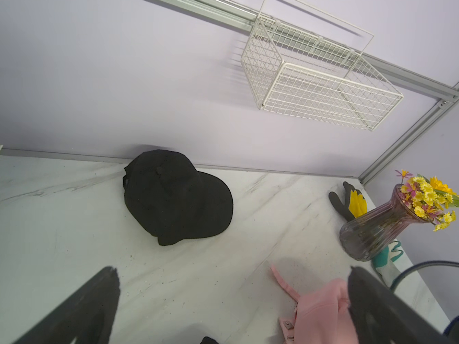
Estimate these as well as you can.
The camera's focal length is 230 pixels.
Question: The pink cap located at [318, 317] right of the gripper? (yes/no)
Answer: yes

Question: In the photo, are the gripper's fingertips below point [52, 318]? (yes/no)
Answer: no

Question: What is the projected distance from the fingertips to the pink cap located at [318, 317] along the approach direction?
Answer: 180 mm

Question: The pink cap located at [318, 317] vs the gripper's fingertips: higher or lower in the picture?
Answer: lower

